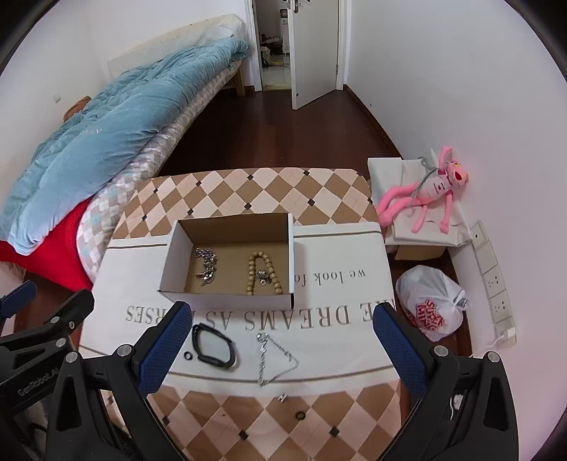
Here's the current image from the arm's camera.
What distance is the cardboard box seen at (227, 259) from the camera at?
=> 34.9 centimetres
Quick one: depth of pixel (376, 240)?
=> 35.6 centimetres
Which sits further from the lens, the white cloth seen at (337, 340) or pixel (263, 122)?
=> pixel (263, 122)
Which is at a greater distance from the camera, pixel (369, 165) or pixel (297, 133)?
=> pixel (297, 133)
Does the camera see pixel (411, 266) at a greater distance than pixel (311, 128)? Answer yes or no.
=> no
